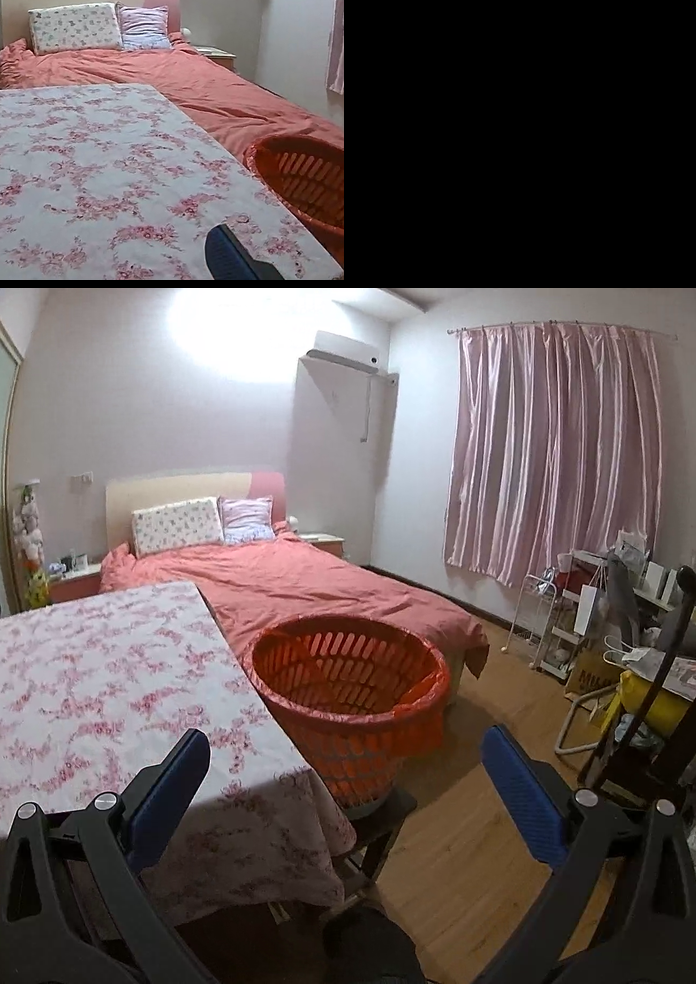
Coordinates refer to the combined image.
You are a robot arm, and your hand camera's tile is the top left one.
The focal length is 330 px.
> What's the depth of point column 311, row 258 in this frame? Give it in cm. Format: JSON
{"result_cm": 28.0}
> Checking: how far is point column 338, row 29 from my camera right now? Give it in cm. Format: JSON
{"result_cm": 237.7}
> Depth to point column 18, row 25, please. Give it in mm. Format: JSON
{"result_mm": 2057}
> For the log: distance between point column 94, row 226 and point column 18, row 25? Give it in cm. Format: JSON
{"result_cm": 223.6}
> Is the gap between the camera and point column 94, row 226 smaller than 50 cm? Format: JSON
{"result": true}
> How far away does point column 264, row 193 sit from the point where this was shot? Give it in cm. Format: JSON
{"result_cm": 37.1}
